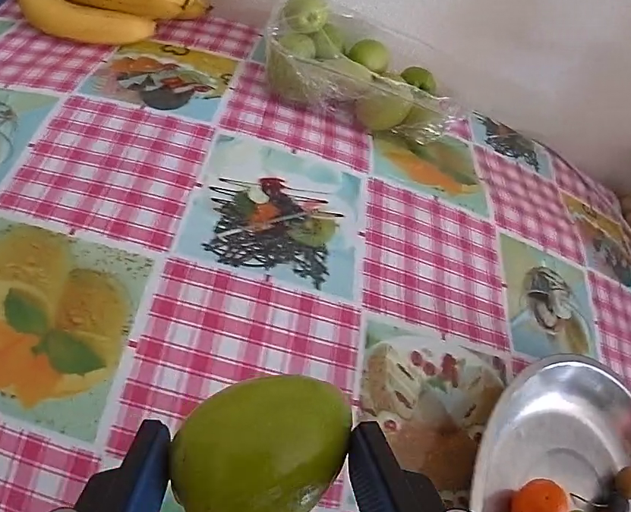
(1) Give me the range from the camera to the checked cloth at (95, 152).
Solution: 290 mm.
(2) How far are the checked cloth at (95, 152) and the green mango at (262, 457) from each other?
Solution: 269 mm.
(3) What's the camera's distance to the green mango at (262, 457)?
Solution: 91 mm.
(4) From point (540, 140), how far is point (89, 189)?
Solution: 507 mm.
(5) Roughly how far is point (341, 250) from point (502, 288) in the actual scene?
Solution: 138 mm.
